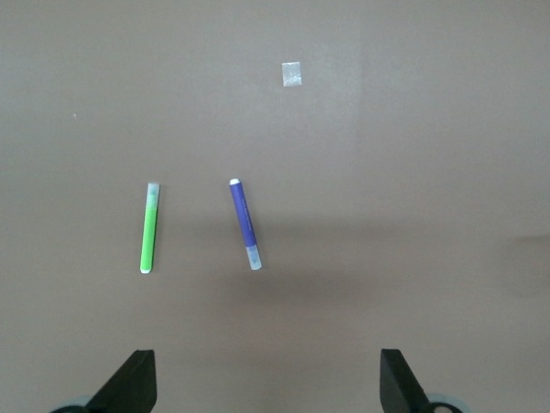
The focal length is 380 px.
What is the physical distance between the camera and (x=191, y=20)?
0.511 m

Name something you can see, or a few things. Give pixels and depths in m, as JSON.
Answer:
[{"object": "green pen", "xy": [150, 227], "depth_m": 0.553}]

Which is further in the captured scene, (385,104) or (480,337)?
(480,337)

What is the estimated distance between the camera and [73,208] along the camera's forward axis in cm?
56.4

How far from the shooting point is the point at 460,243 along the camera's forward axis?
531 millimetres

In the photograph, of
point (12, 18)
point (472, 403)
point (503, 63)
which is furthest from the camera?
point (472, 403)

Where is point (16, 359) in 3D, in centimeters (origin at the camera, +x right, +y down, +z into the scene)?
(-40.6, 24.0, 61.0)

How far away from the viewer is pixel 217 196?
1.792 ft

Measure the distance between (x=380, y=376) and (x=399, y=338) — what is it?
456 mm

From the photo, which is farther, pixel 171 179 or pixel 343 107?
pixel 171 179

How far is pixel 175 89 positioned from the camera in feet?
1.728

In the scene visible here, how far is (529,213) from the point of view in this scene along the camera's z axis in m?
0.518

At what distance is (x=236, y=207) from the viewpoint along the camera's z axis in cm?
54.1

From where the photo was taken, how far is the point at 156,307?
1.902 feet

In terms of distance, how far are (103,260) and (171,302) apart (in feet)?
0.388

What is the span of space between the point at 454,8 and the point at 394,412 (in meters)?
0.521

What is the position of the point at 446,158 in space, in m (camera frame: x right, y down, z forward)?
(0.235, -0.066, 0.514)

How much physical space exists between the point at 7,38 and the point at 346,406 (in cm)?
71.7
